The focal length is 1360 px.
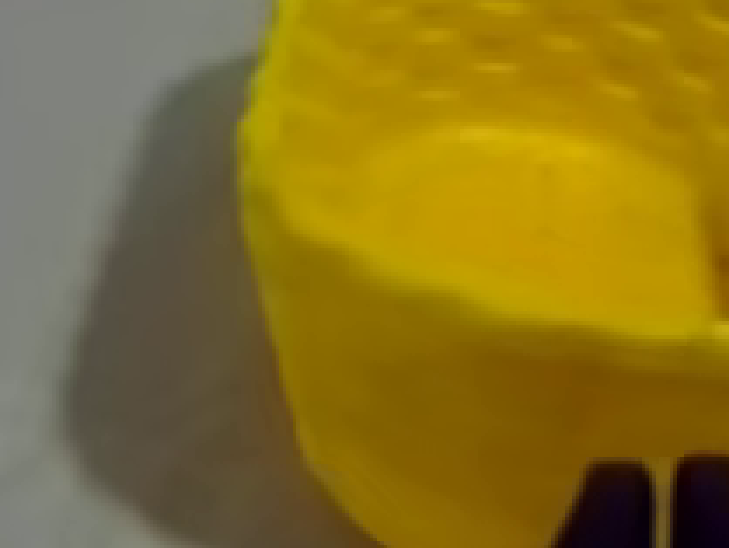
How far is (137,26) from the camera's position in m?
0.524

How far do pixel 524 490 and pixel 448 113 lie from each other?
0.701 feet

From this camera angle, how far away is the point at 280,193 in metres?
0.272

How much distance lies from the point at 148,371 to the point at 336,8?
0.129 m

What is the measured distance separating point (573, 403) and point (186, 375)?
0.151 meters

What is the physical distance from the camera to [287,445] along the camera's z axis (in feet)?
1.217

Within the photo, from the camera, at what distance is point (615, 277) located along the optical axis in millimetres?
440

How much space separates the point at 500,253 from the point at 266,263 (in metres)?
0.168

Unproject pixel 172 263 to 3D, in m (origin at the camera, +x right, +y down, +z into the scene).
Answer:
(-0.060, -0.003, 0.423)

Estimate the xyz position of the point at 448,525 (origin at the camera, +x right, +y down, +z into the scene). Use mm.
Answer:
(19, 58, 310)

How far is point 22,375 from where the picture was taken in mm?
379

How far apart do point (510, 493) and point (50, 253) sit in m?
0.190

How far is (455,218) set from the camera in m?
0.453

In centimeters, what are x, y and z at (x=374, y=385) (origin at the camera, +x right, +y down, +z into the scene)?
(0.2, 2.3, 28.6)

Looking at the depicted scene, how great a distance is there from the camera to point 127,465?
359 millimetres

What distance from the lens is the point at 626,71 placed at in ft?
1.552

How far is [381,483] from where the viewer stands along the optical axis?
31.1cm
